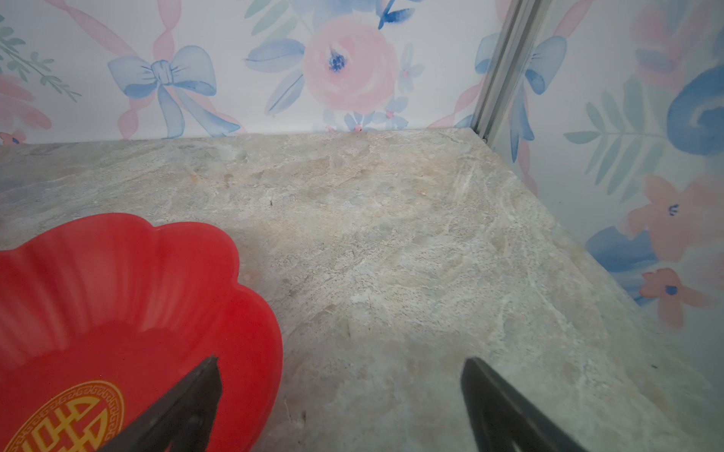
Question: The point at (275,281) nearer to the lens than the point at (258,73)?
a) Yes
b) No
Answer: a

Question: Give me the range from the camera to the point at (228,49).
a) 347 mm
b) 599 mm
c) 1031 mm
Answer: a

Question: Of the point at (337,355) and the point at (432,196), which lies nearer to the camera?
a) the point at (337,355)
b) the point at (432,196)
Answer: a

Question: Could you estimate how far the point at (477,25) is from the camera?
a) 380 mm
b) 140 mm
c) 627 mm
d) 231 mm
Answer: a

Question: Distance of the point at (337,355) relative to the point at (258,73)?
a) 706 mm
b) 2412 mm
c) 1305 mm
d) 382 mm
Answer: d

Question: Tell me the distance between the camera and the point at (218,291).
a) 306 mm
b) 163 mm
c) 87 mm
Answer: b

